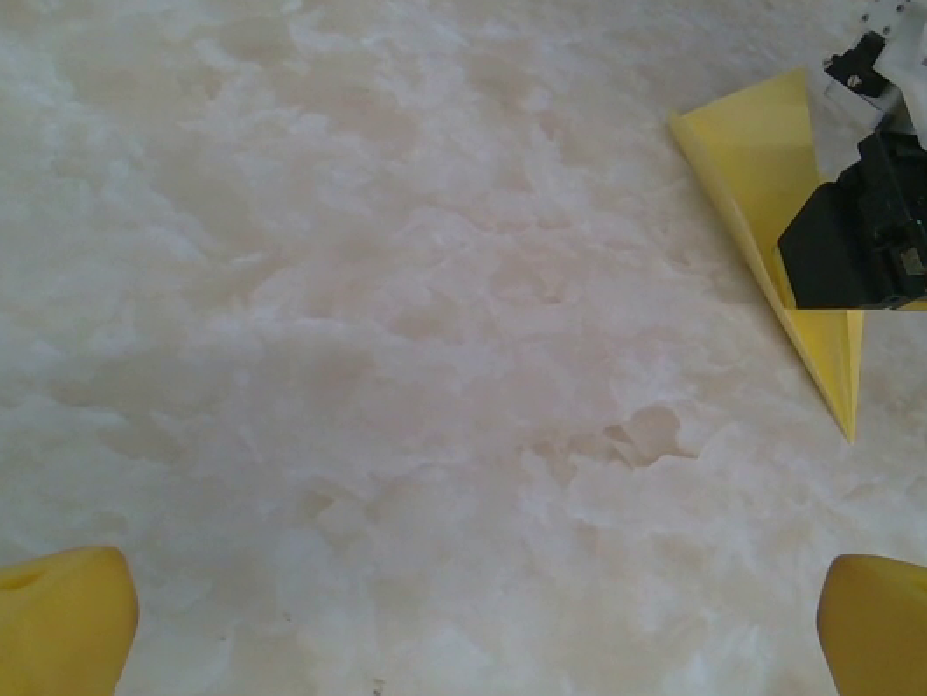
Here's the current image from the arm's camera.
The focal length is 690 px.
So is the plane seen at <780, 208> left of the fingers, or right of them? right
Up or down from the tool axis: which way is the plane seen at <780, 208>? down
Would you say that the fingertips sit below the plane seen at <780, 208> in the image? yes
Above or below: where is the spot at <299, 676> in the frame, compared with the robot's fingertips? below
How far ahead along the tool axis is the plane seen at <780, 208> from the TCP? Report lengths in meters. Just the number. 0.288
